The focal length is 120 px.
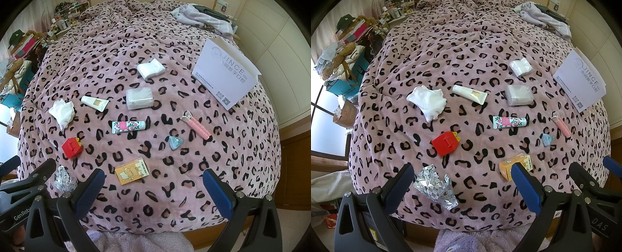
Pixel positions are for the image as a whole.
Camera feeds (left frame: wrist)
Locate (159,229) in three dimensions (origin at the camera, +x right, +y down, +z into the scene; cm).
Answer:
(2.1, 30.2, 29.0)

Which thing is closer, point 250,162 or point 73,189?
point 73,189

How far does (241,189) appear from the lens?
0.323m

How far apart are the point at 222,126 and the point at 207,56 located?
24.7 centimetres

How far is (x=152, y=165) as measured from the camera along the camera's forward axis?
341 mm

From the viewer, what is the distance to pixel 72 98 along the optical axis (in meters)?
0.370

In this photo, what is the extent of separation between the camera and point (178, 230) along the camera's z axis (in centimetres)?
29.1

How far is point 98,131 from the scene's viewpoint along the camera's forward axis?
0.347 metres

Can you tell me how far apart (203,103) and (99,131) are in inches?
14.13

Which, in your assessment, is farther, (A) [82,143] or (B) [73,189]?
(A) [82,143]

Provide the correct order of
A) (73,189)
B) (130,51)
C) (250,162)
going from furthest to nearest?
1. (130,51)
2. (250,162)
3. (73,189)

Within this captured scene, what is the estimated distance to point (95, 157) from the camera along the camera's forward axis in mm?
336

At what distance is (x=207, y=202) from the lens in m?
0.310

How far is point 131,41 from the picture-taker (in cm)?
46.7

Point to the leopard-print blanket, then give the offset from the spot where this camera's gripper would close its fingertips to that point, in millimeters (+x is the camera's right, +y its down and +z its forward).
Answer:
(120, 45), offset (-163, -485, 331)

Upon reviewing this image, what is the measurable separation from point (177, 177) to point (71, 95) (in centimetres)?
48.7

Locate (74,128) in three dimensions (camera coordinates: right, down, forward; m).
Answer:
(-0.263, -0.018, 0.341)

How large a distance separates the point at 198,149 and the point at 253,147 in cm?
27.9
